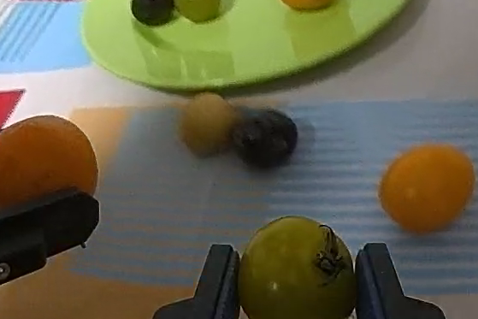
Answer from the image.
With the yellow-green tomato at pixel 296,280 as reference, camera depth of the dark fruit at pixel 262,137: farther.
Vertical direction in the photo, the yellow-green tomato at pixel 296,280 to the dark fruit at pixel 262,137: up.
